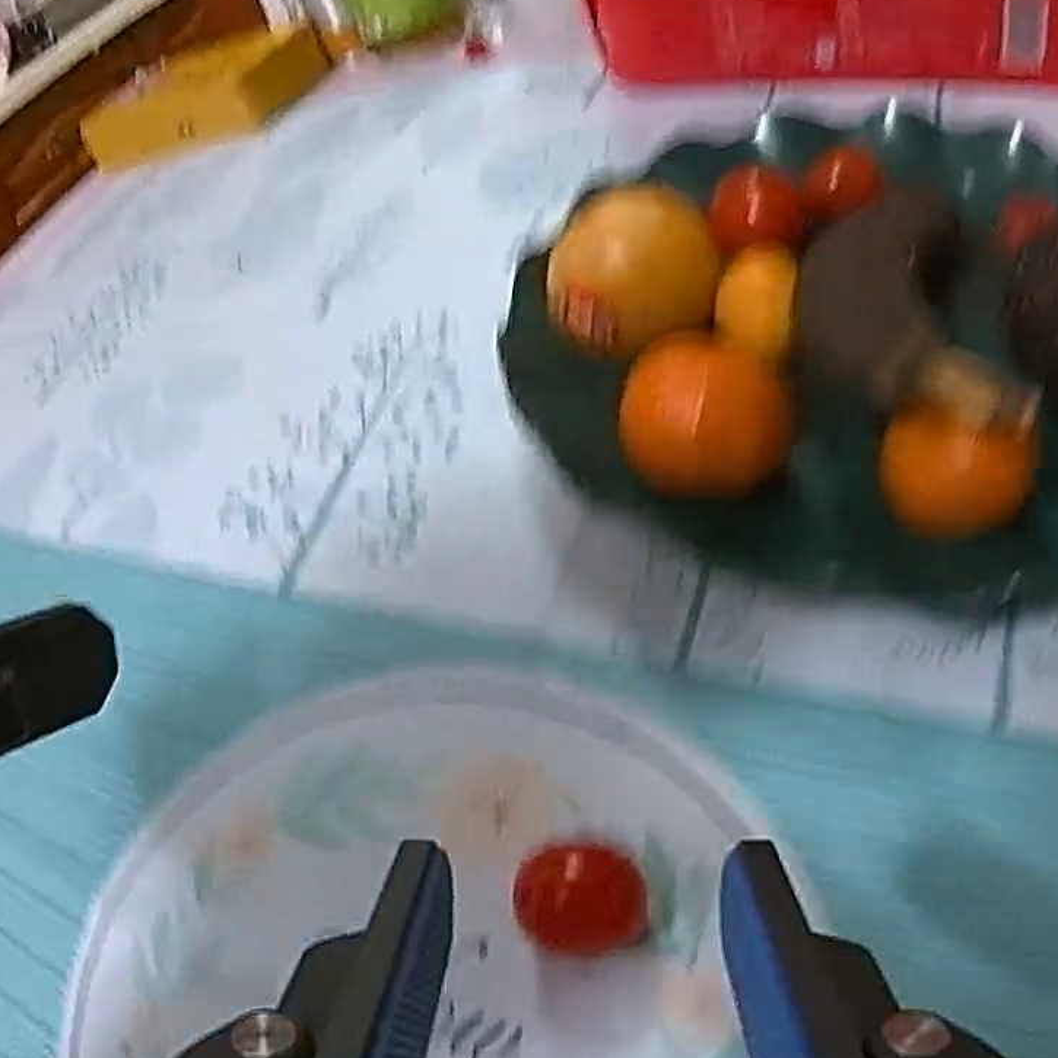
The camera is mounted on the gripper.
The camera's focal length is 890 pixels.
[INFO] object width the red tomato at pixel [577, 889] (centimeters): 2.7
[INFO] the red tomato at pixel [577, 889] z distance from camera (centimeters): 17.2
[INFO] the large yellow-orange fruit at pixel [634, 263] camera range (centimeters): 24.4
